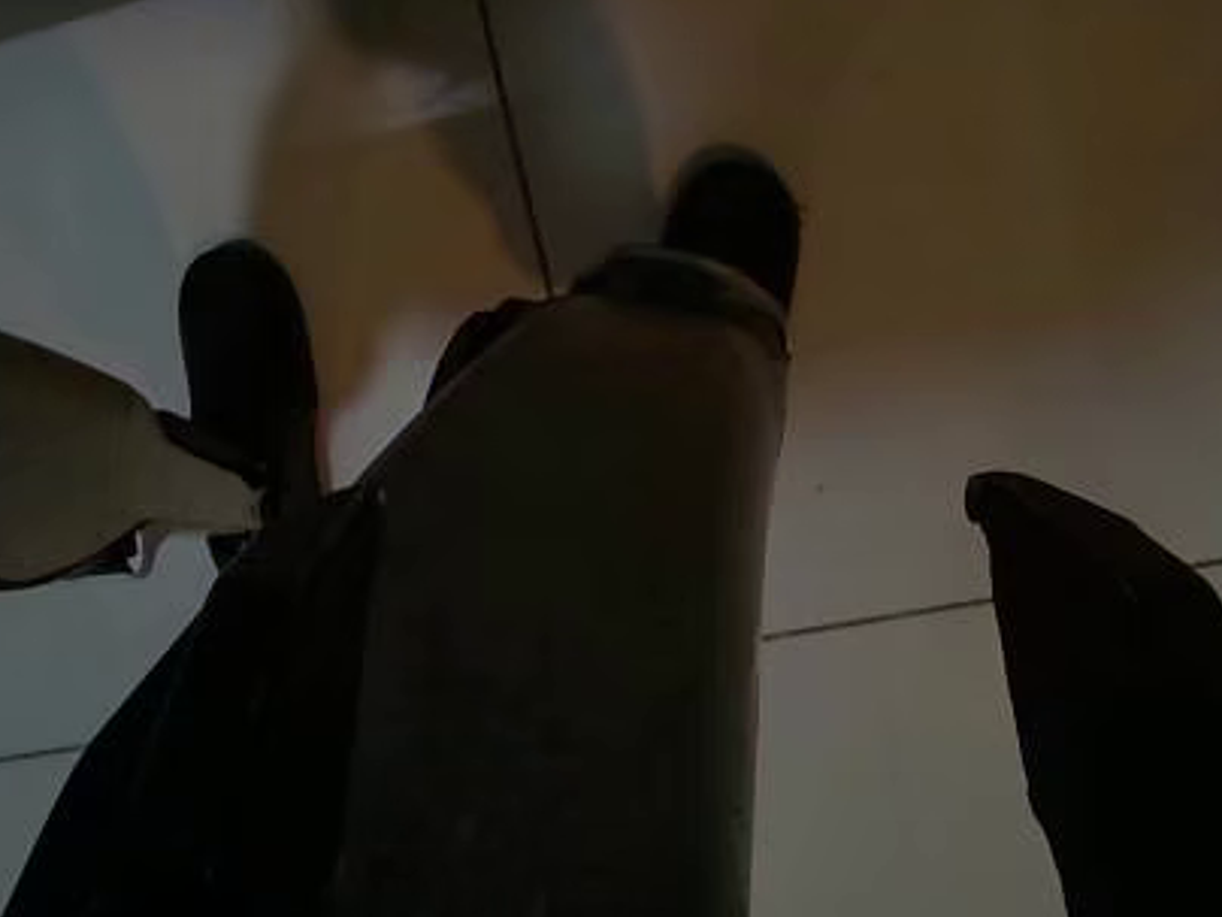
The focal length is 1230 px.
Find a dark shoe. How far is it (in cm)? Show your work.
Location: (733, 210)
Opposite edges: (679, 183), (799, 248)
Size in pixels = √((799 − 679)² + (248 − 183)²) = 136 px
Actual size ≈ 6.6 cm
Depth = focal length × actual size / size in pixels = 1230 × 6.6 / 136 = 59.7 cm
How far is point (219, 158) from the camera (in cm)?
62.7
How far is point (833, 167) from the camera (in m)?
0.58
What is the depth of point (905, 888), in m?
0.65
